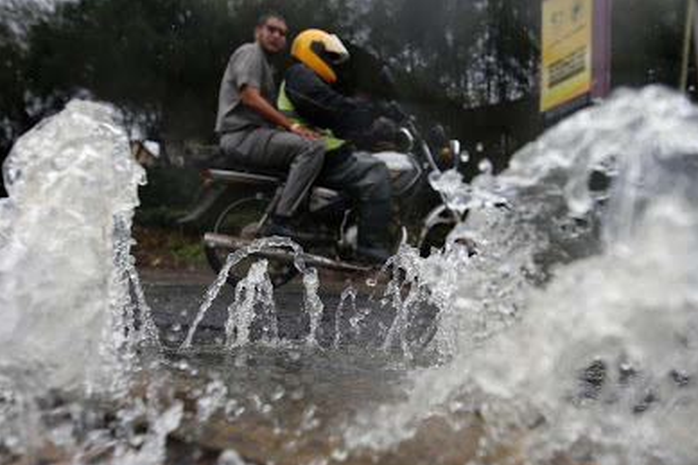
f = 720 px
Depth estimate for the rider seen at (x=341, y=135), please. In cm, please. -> Estimated at 415 cm.
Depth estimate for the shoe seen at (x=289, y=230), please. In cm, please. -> Estimated at 398 cm.
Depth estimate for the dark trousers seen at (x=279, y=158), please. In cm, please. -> Estimated at 393 cm.
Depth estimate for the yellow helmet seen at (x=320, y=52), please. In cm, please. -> Estimated at 410 cm.
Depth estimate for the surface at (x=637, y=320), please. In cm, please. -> Estimated at 146 cm.
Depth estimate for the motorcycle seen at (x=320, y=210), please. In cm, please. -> Estimated at 410 cm.
